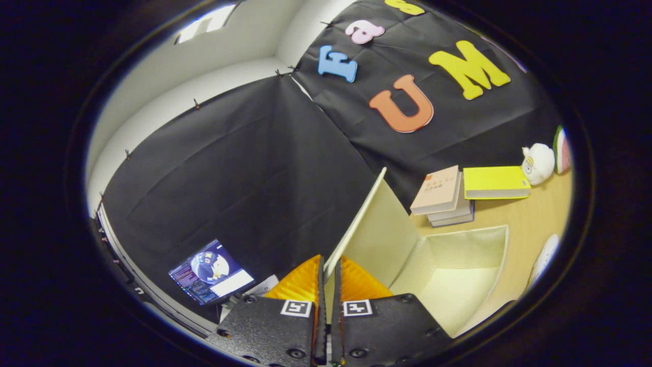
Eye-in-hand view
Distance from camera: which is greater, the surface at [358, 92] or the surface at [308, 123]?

The surface at [308, 123]

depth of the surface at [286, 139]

Roughly 0.972 metres

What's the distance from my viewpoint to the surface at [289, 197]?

Roughly 0.906 metres

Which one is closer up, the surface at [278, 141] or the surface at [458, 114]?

The surface at [458, 114]

